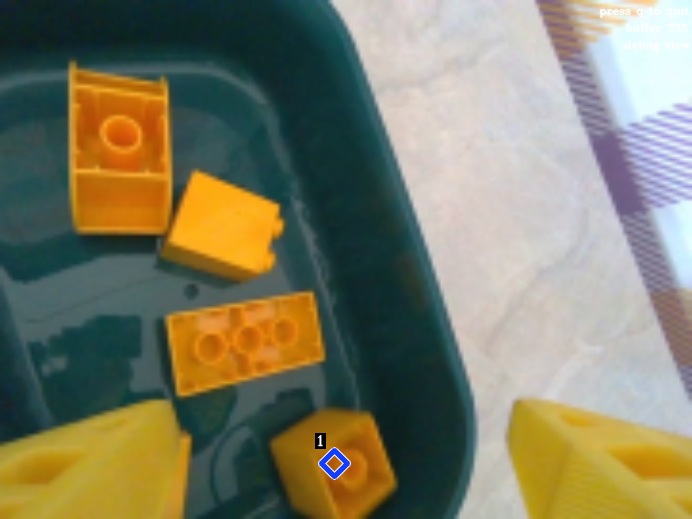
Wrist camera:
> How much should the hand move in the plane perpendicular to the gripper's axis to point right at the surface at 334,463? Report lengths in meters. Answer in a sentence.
To face the surface at 334,463 head-on, the hand should translate 0.003 meters left and 0.073 meters down.
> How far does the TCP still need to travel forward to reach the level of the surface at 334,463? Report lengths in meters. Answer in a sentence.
The surface at 334,463 lies ahead of the gripper tips, along the gripper axis, by 0.047 meters.
